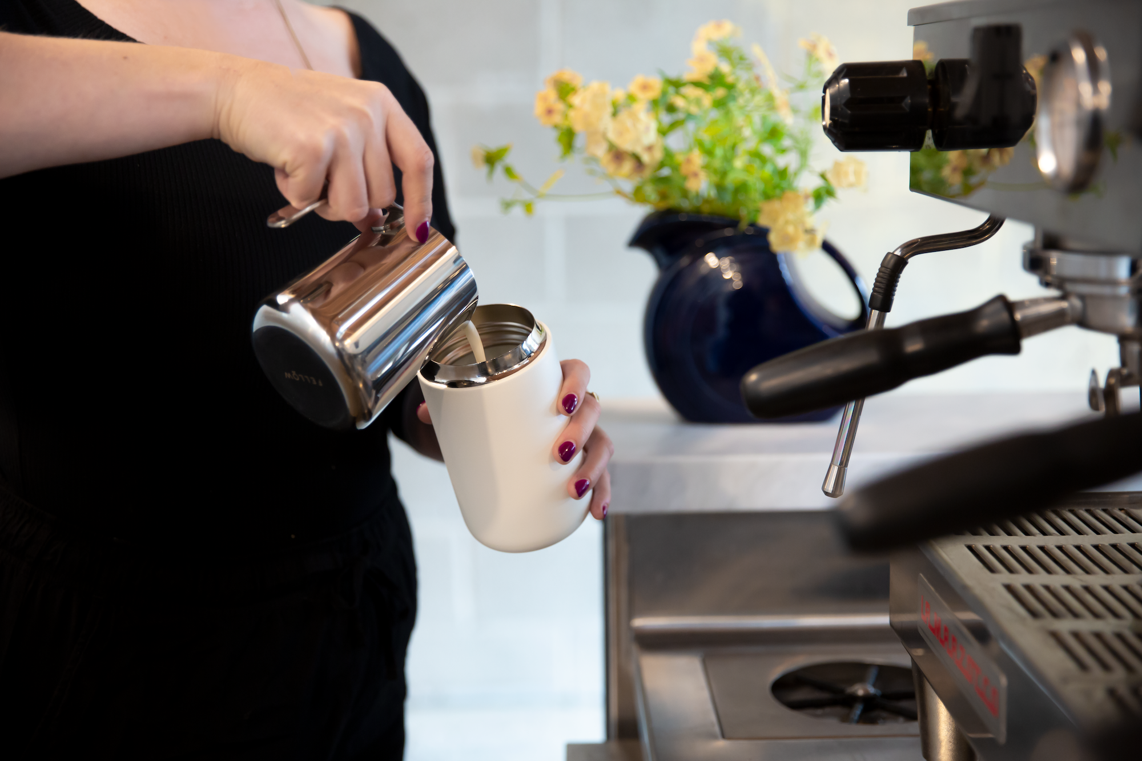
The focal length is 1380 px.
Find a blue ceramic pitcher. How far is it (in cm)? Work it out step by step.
Location: (727, 312)
Opposite edges: (663, 212), (793, 419)
Size in the image = sqrt((793 - 663)^2 + (419 - 212)^2) = 244 px
Real size: about 22.6 cm
Distance = focal length * real size / size in the image = 1380 * 22.6 / 244 = 127.8 cm
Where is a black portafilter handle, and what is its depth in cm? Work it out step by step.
Location: (878, 360)
Opposite edges: (743, 397), (1015, 321)
Size in the image = sqrt((1015 - 743)^2 + (397 - 321)^2) = 282 px
Real size: about 12.1 cm
Distance = focal length * real size / size in the image = 1380 * 12.1 / 282 = 59.2 cm
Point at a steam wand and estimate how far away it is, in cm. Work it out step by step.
Location: (876, 323)
Opposite edges: (821, 490), (992, 214)
Size in the image = sqrt((992 - 821)^2 + (490 - 214)^2) = 325 px
Real size: about 16.3 cm
Distance = focal length * real size / size in the image = 1380 * 16.3 / 325 = 69.2 cm
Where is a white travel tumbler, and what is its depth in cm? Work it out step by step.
Location: (503, 430)
Opposite edges: (478, 306), (526, 551)
Size in the image = sqrt((526 - 478)^2 + (551 - 306)^2) = 250 px
Real size: about 14.3 cm
Distance = focal length * real size / size in the image = 1380 * 14.3 / 250 = 78.9 cm
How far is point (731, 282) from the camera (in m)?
1.259
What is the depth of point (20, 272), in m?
0.873
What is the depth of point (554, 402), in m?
0.799
